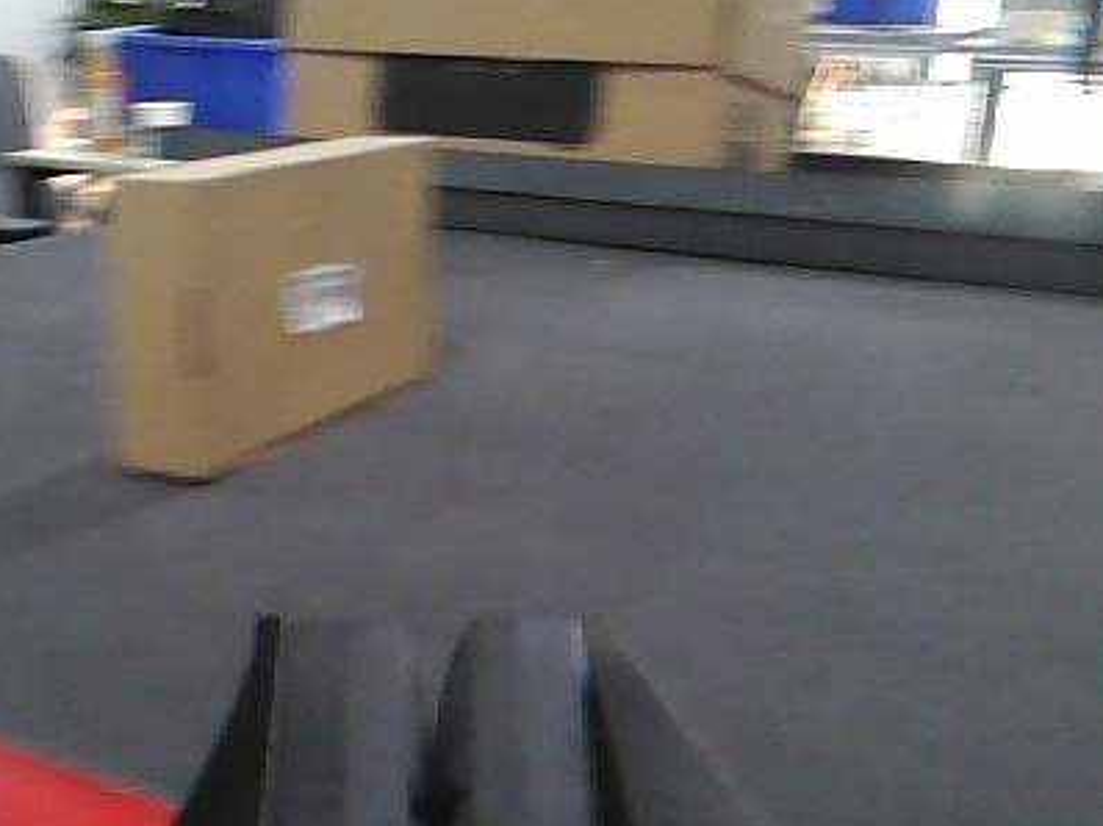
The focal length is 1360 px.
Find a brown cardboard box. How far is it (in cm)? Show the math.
Position in the image: (270, 273)
Opposite edges: (265, 154), (278, 439)
Size in pixels = sqrt((278 - 265)**2 + (439 - 154)**2) = 285 px
True size ~ 14.2 cm
Distance = focal length * true size / size in pixels = 1360 * 14.2 / 285 = 67.8 cm
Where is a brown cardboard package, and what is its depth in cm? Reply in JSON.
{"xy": [649, 29], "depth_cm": 117.2}
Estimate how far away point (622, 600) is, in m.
0.54
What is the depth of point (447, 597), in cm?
53.2
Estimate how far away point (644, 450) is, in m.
0.70
